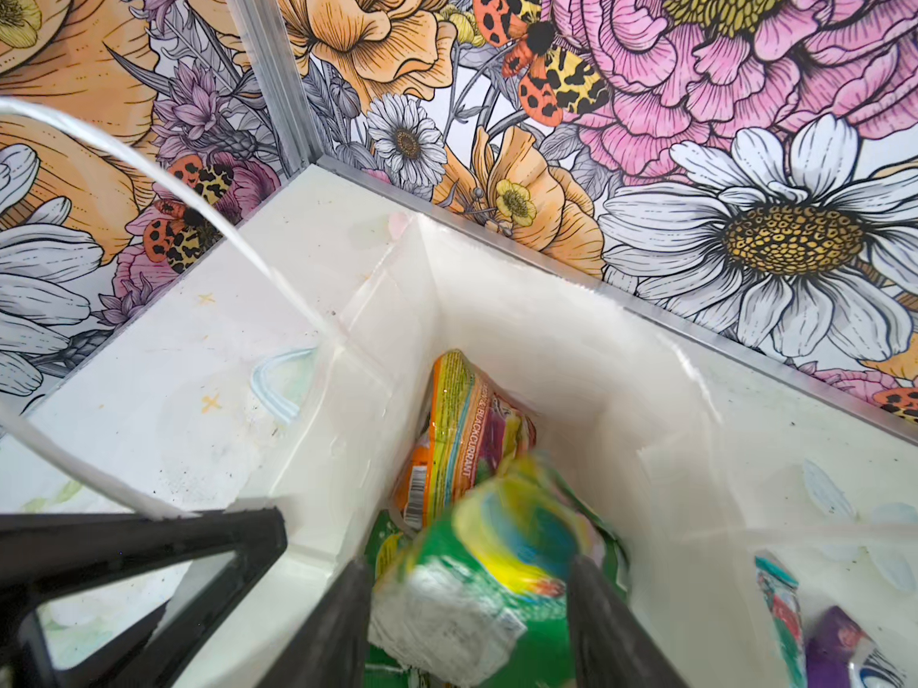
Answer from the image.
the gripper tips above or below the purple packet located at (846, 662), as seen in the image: Above.
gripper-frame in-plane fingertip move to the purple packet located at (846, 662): Right 27.8 cm; down 23.0 cm.
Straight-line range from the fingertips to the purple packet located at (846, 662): 37.5 cm.
